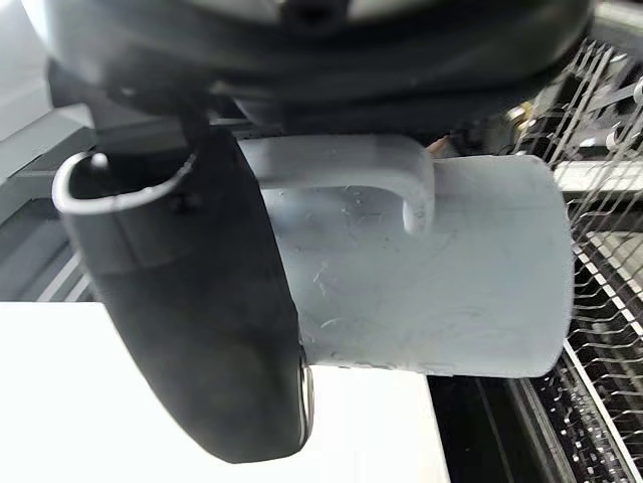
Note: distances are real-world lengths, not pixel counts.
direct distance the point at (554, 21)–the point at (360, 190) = 4.5 centimetres
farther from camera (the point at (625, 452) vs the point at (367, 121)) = the point at (625, 452)
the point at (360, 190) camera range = 7.5 centimetres
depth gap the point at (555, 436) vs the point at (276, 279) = 26.8 centimetres
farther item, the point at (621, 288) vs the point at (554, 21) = the point at (621, 288)
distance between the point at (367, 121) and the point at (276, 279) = 3.6 centimetres
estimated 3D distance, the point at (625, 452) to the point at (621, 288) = 23.5 centimetres
